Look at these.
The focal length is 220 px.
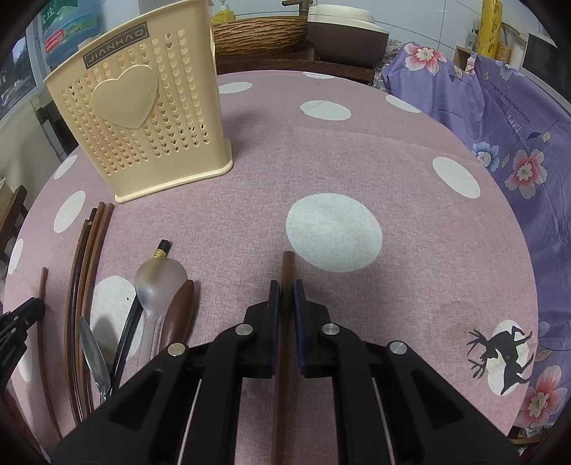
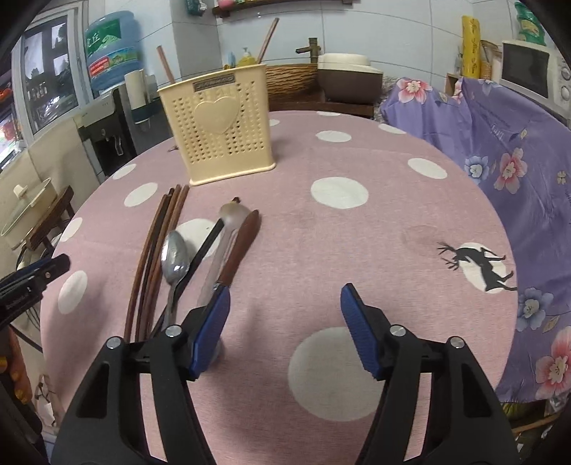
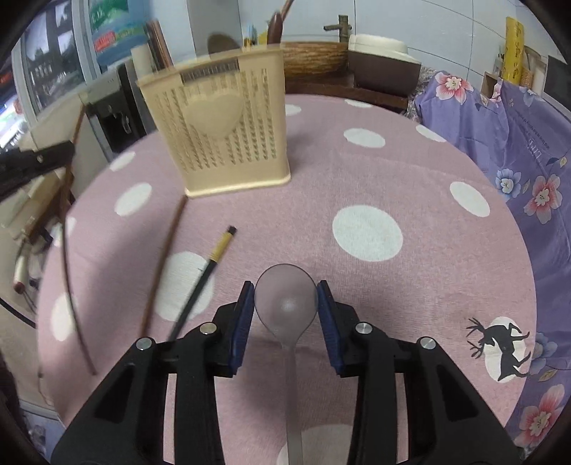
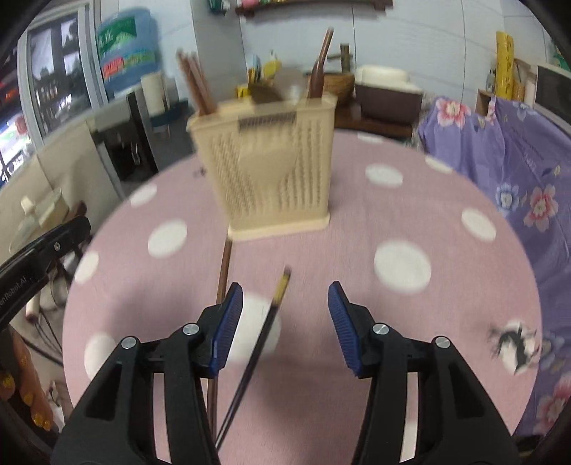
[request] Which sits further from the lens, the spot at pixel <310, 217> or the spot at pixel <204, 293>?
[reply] The spot at pixel <310, 217>.
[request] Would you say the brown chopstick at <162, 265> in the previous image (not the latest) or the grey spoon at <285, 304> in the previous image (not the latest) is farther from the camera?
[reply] The brown chopstick.
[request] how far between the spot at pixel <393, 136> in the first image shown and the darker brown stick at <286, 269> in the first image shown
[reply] Around 21.7 cm.
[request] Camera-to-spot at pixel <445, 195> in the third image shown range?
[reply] Around 22.6 cm.
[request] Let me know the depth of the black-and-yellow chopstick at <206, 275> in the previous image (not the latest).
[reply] Around 18.0 cm.
